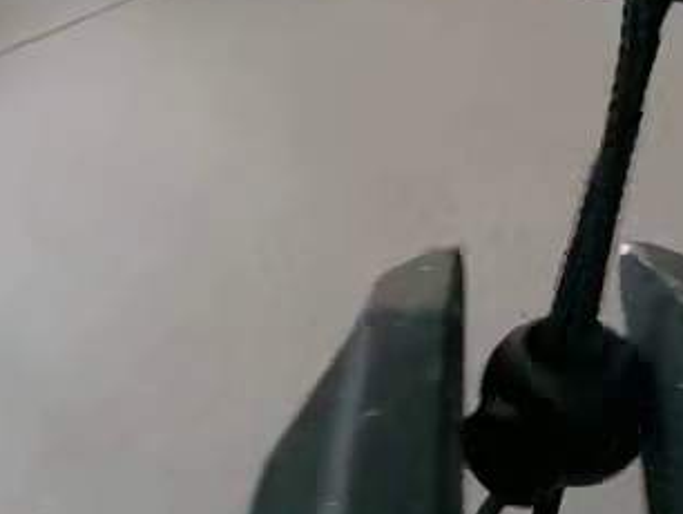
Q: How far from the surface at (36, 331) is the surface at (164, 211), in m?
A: Around 0.056 m.
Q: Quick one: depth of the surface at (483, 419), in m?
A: It's 0.089 m away.
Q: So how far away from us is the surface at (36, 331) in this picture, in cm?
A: About 20.9 cm from the camera.
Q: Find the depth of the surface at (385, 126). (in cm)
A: It's about 31.7 cm away.
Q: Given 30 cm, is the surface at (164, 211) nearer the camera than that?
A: Yep
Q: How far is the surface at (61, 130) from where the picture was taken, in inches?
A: The surface at (61, 130) sits about 10.5 in away.
